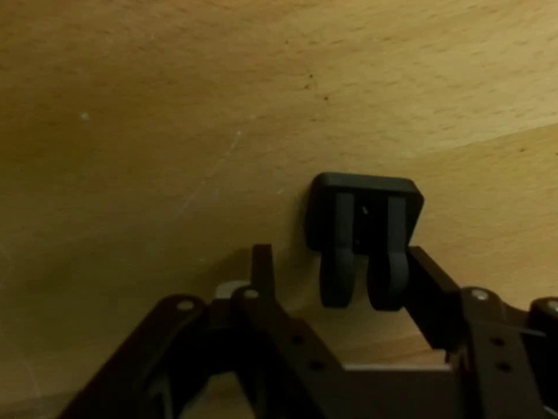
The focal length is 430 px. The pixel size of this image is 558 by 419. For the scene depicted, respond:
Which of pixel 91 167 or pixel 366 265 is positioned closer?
pixel 91 167

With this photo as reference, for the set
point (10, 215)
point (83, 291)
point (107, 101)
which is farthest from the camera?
point (83, 291)

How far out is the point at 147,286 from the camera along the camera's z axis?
0.609 ft

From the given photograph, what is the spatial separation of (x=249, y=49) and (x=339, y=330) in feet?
0.447

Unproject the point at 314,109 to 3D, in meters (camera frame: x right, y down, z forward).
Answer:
(0.012, -0.034, 0.146)

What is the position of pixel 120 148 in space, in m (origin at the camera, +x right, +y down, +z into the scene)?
(-0.057, -0.022, 0.150)

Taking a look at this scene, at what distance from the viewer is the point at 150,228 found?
169 mm

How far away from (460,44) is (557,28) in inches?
1.15

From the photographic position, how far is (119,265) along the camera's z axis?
0.178 m

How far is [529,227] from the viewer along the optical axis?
17.9cm

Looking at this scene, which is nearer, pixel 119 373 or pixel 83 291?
pixel 119 373

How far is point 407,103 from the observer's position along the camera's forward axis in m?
0.147

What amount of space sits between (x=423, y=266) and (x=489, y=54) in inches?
2.83

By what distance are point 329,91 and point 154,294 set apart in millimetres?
115

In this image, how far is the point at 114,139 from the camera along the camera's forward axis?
148mm

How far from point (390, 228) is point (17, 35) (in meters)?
0.136

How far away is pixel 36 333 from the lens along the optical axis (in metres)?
0.198

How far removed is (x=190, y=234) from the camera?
0.172m

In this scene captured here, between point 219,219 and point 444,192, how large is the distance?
8.8 cm

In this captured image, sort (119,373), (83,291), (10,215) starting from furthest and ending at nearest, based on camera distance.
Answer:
(83,291) → (10,215) → (119,373)

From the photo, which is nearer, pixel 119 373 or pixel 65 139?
pixel 119 373

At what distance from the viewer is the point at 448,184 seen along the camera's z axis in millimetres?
166

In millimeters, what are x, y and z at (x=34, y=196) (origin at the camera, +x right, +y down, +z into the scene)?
(-93, -5, 158)
